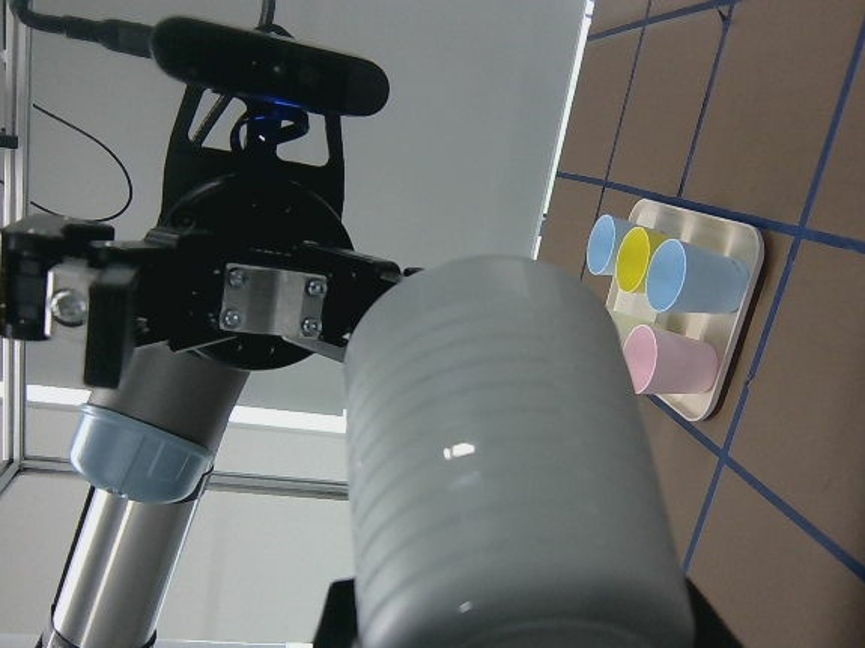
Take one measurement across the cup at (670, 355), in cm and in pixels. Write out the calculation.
True span: about 6.4 cm
Edge pixels: (670, 333), (670, 393)
Span in the image = 393 - 333 = 60 px
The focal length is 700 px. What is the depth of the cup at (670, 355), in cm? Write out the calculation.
Distance from the camera = focal length * true span / span in the image = 700 * 6.4 / 60 = 74.7 cm
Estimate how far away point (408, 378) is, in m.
0.135
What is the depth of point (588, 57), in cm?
123.0
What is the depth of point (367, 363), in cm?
14.8
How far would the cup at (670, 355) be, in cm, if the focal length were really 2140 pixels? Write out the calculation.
Distance from the camera = focal length * true span / span in the image = 2140 * 6.4 / 60 = 228.3 cm
